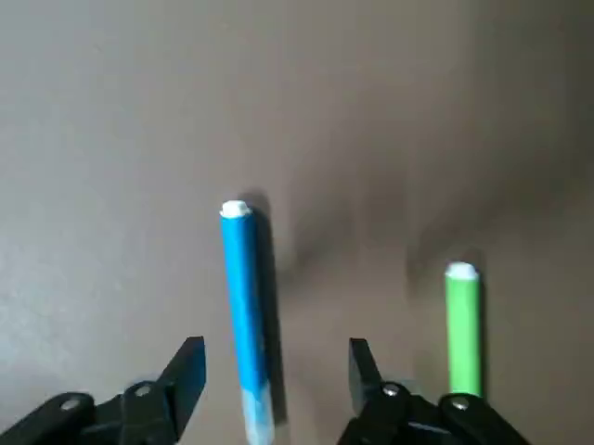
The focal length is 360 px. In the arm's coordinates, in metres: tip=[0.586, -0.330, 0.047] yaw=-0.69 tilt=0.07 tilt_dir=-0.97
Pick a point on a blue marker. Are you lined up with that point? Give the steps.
Blue marker: at (243, 296)
Where the gripper would land: (277, 316)
Gap right in the image ≈ -0.016 m
Gap up in the image ≈ 0.015 m
Image right, in the arm's axes = (cos(yaw), sin(yaw)) = (cos(-0.69), sin(-0.69)) = (0.771, -0.637)
Image up, in the arm's axes = (-sin(yaw), cos(yaw)) = (0.637, 0.771)
Move = gap right · image right + gap up · image up = -0.016 · (0.771, -0.637) + 0.015 · (0.637, 0.771) = (-0.003, 0.022) m
Target = tip + move = (0.586, -0.330) + (-0.003, 0.022) = (0.583, -0.308) m
Length of the move = √((-0.003)² + 0.022²) = 0.022 m
Lined up (within 0.02 m)? 0.022 ≥ 0.02, so no
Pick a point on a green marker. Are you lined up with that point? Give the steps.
Green marker: at (463, 334)
Where the gripper would land: (277, 316)
Gap right in the image ≈ 0.099 m
Gap up in the image ≈ -0.010 m
Image right, in the arm's axes = (cos(yaw), sin(yaw)) = (cos(-0.69), sin(-0.69)) = (0.771, -0.637)
Image up, in the arm's axes = (-sin(yaw), cos(yaw)) = (0.637, 0.771)
Move = gap right · image right + gap up · image up = 0.099 · (0.771, -0.637) + (-0.010) · (0.637, 0.771) = (0.070, -0.071) m
Target = tip + move = (0.586, -0.330) + (0.070, -0.071) = (0.656, -0.401) m
Length of the move = √(0.070² + (-0.071)²) = 0.100 m
Lined up (within 0.02 m)? 0.100 ≥ 0.02, so no
